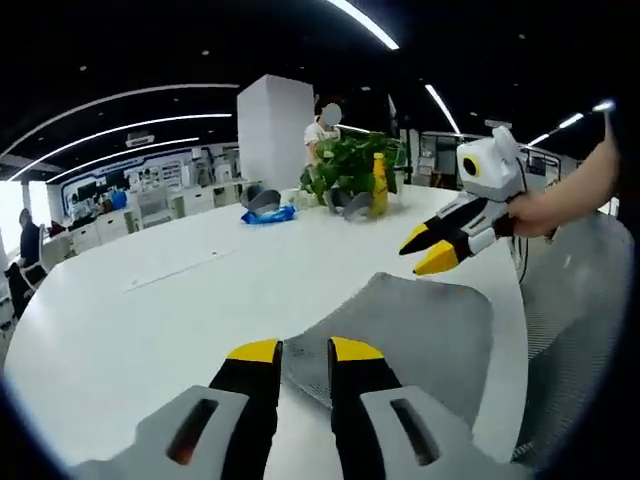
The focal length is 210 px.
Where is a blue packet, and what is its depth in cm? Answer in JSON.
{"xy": [285, 214], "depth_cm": 67.5}
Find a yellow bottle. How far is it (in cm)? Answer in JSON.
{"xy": [381, 190], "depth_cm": 66.3}
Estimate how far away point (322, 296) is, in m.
0.290
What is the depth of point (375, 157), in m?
0.644
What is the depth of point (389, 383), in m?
0.065
